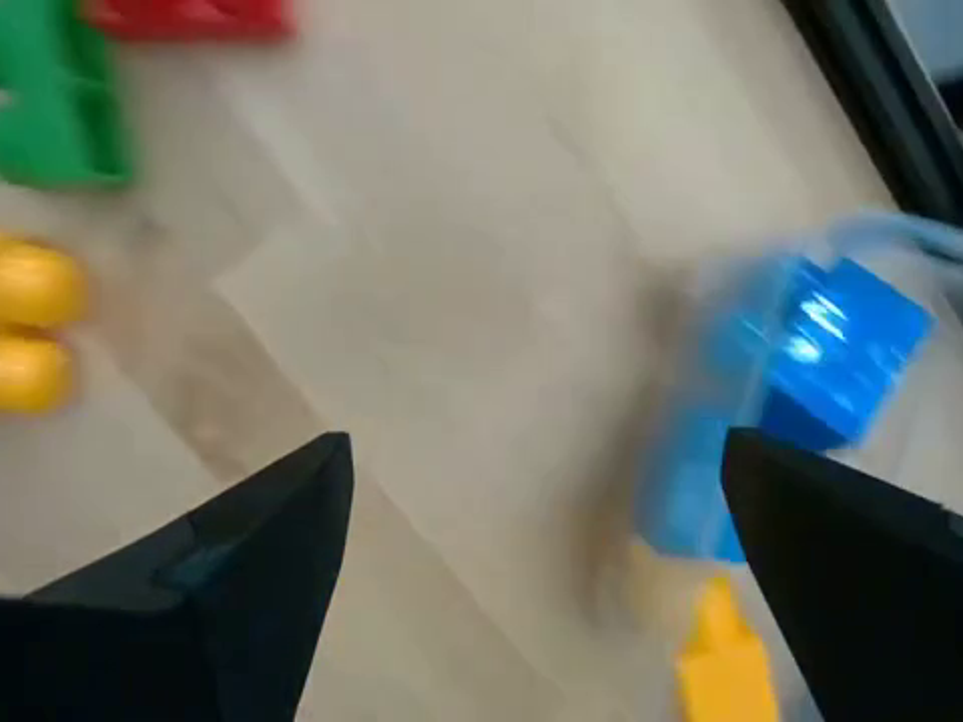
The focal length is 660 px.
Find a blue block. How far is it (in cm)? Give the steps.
Position in the image: (859, 327)
Opposite edges: (785, 330), (885, 394)
Size in pixels = √((885 − 785)² + (394 − 330)²) = 119 px
Actual size ≈ 4.0 cm
Distance from the camera = focal length × actual size / size in pixels = 660 × 4.0 / 119 = 22.2 cm
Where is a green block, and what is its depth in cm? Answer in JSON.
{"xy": [53, 139], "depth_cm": 20.4}
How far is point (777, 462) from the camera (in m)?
0.089
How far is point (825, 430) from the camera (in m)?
0.215
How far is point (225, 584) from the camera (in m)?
0.066
